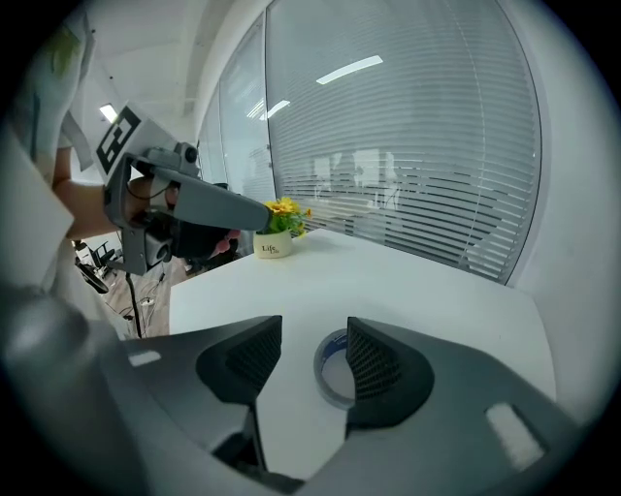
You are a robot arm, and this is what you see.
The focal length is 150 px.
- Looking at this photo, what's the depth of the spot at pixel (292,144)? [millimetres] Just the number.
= 645
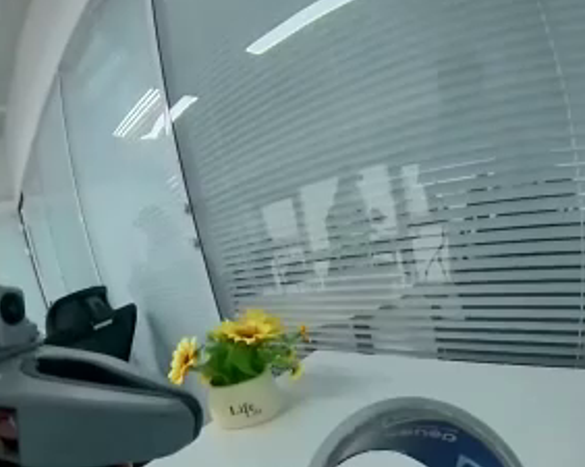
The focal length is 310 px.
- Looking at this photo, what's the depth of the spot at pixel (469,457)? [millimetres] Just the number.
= 97
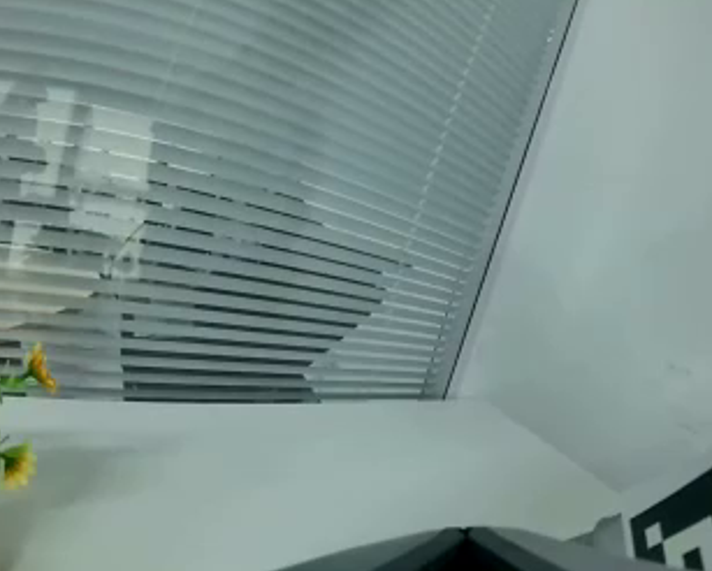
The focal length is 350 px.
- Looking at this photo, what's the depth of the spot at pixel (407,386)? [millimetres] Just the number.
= 604
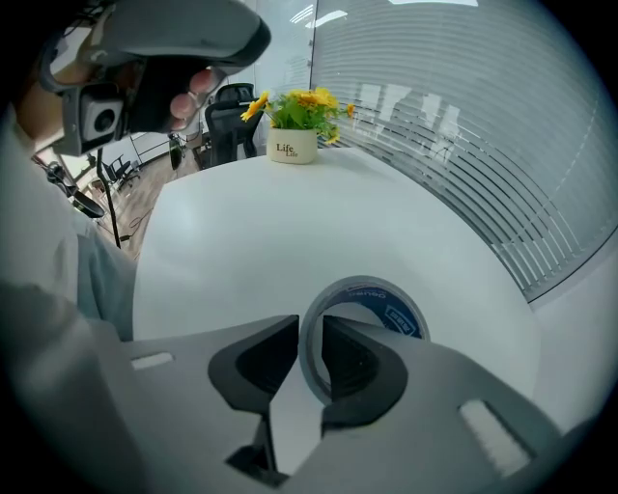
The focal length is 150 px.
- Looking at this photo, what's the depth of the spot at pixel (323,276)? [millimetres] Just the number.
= 151
